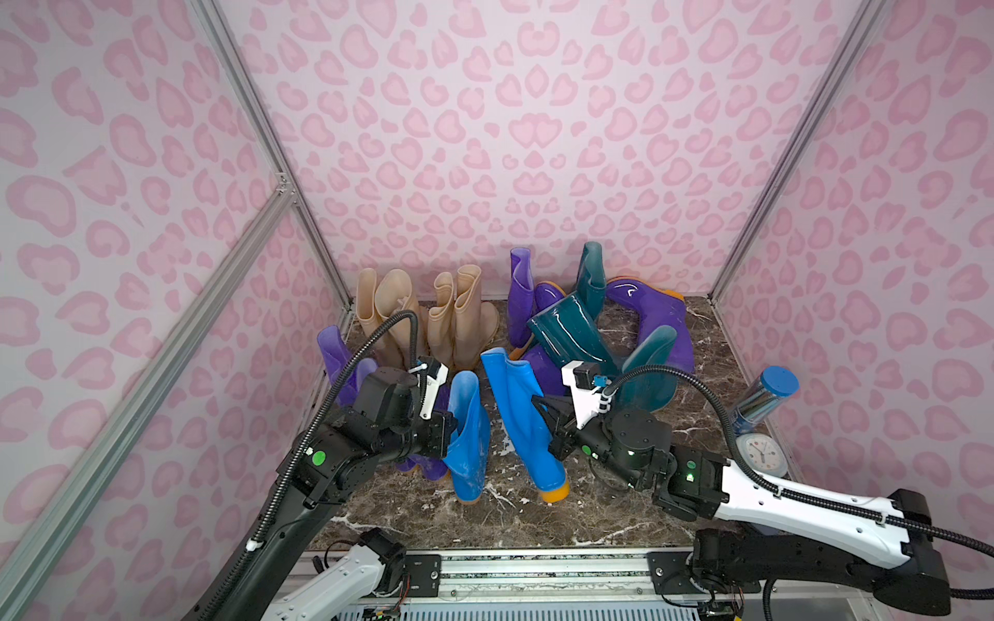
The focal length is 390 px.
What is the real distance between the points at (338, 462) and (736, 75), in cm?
101.4
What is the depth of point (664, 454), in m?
0.457
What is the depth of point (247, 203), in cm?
83.6
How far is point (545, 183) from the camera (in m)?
0.987
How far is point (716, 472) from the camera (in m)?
0.488
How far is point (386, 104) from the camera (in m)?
0.848
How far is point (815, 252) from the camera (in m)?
0.886
